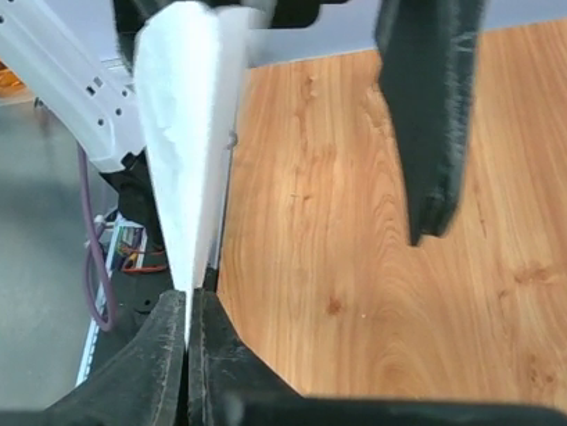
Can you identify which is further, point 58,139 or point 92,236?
point 58,139

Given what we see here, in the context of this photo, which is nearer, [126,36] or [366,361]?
[126,36]

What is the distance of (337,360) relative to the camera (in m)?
0.53

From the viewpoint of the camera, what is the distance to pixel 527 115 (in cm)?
64.8

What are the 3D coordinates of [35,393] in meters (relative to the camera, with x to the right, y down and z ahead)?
(-0.247, 0.180, 0.556)

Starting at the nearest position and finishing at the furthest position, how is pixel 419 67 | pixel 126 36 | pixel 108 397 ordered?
pixel 108 397
pixel 419 67
pixel 126 36

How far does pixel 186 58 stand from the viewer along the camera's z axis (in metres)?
0.12

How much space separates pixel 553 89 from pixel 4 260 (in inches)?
24.82

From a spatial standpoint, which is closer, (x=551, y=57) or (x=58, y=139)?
(x=551, y=57)

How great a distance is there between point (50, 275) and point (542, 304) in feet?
1.60

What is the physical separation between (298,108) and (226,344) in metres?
0.63

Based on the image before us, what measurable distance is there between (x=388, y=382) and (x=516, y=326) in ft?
0.37

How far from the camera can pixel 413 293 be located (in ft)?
1.82

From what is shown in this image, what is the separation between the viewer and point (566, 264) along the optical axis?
0.55m

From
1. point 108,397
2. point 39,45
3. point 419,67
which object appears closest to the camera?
point 108,397

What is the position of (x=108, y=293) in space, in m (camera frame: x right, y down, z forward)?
(-0.180, 0.083, 0.593)

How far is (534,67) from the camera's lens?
2.250ft

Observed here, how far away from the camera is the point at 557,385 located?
0.49 meters

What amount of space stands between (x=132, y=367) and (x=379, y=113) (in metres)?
0.63

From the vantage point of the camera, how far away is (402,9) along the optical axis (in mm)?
149

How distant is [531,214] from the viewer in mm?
580

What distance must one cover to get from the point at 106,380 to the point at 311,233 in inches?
20.83

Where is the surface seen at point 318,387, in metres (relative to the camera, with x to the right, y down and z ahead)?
(0.028, 0.150, 0.517)
